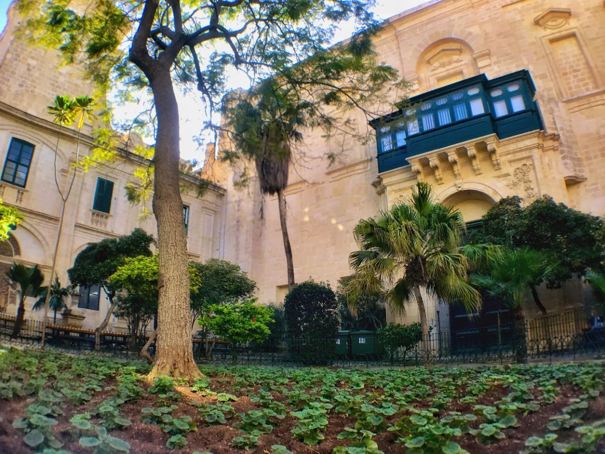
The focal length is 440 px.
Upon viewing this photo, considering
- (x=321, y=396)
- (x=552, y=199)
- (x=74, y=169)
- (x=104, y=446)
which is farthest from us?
(x=74, y=169)

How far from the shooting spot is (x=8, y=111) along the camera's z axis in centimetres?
1788

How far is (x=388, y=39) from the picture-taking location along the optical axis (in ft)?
71.5

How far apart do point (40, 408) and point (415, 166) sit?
49.2ft

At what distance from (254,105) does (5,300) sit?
40.2 ft

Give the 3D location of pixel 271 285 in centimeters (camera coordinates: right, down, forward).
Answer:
(-159, 298, 2234)

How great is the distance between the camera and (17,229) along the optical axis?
694 inches

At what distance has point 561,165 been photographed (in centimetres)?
1523

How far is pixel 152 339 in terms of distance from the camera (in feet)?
31.0

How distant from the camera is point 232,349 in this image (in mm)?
11664

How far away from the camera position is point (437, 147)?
16.5m

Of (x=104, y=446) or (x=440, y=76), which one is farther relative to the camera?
(x=440, y=76)

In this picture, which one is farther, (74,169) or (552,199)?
(74,169)

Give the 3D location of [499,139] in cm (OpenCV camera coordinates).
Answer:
(709, -316, 1591)

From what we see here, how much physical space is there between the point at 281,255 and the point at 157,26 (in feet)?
42.1

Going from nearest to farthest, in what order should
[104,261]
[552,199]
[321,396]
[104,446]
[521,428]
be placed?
[104,446] → [521,428] → [321,396] → [552,199] → [104,261]

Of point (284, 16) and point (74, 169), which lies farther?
point (74, 169)

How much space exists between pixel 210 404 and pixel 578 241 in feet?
36.8

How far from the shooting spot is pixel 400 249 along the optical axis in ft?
34.8

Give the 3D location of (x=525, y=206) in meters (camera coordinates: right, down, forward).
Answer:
(7.39, -0.69, 14.67)

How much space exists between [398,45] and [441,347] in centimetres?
1529

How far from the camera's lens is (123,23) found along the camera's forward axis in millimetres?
10906

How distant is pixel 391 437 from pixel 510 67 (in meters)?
17.8
